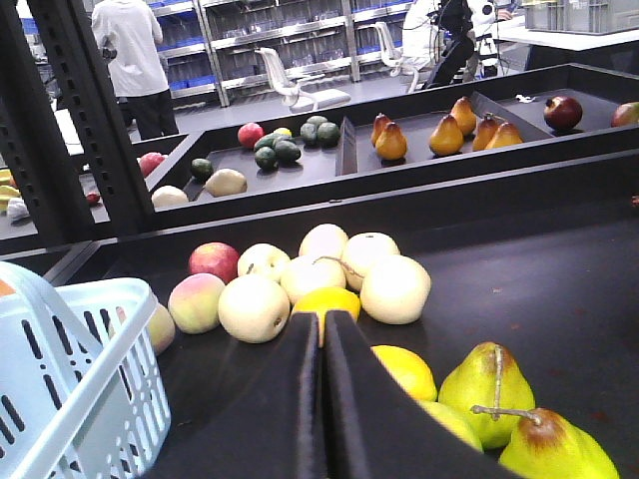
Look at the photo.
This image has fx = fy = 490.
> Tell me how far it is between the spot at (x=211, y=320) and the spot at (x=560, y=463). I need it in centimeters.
44 centimeters.
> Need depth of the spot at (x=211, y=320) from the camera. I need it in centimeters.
64 centimeters.
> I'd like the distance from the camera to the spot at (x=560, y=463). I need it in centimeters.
31 centimeters.
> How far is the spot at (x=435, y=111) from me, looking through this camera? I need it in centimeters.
154 centimeters.
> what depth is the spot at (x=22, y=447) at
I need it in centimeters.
50 centimeters.
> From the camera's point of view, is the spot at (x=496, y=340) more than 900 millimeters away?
No.
